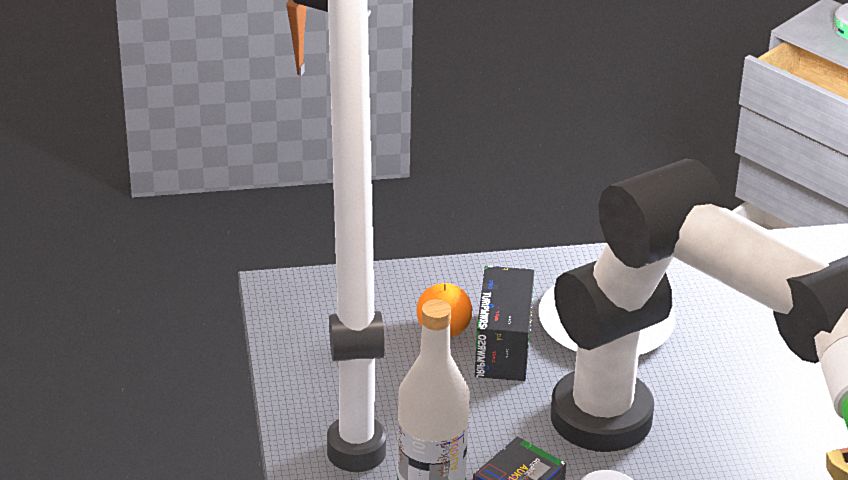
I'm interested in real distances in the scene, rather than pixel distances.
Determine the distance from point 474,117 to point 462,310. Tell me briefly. Around 176 cm, point to point.
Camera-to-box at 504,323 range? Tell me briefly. The camera is 243 cm from the box at 504,323.
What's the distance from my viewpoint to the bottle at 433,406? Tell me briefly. 213 cm.
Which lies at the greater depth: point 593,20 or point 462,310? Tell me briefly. Point 593,20 is deeper.
